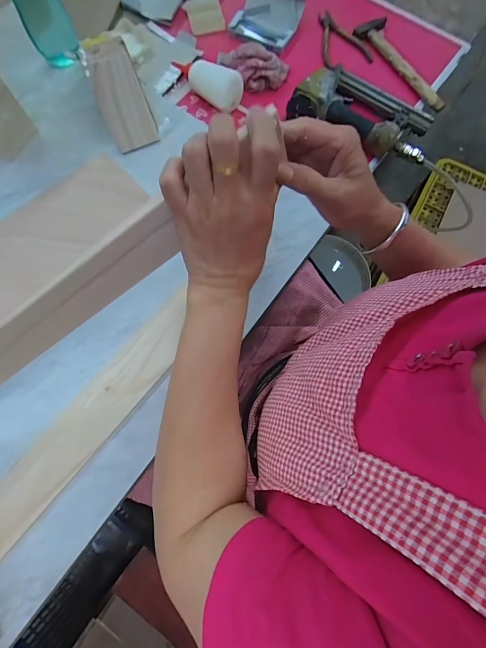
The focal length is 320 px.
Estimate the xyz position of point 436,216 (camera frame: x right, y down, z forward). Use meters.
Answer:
(0.604, -0.335, 0.988)

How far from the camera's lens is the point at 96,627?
20.56 inches

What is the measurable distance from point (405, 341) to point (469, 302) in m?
0.05

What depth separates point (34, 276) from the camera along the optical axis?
0.51 meters

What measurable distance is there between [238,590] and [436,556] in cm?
10.5

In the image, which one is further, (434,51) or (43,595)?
(434,51)

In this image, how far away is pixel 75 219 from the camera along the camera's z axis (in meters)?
0.53

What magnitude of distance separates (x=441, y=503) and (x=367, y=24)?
0.89 meters

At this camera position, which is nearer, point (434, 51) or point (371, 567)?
point (371, 567)

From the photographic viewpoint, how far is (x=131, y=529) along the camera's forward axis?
801 mm

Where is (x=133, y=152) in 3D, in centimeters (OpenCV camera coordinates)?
(-19.6, -30.7, 56.9)

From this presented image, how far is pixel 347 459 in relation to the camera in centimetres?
18.5

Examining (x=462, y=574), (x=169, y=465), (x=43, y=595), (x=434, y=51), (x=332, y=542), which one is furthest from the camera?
(x=434, y=51)

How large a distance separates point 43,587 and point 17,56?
864 millimetres

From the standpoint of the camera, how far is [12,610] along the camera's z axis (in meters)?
0.40

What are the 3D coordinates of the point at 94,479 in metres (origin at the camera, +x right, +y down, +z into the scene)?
(-0.204, 0.213, 0.436)

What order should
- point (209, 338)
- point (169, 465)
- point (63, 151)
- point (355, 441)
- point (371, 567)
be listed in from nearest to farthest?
1. point (371, 567)
2. point (355, 441)
3. point (169, 465)
4. point (209, 338)
5. point (63, 151)

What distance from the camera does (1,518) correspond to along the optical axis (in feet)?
1.40

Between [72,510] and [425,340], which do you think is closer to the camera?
[425,340]

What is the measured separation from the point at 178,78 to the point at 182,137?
0.543 ft

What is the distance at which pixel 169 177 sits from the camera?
228mm

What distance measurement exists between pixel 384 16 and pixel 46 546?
1.11 meters

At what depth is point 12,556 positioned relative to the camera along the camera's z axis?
1.358 feet
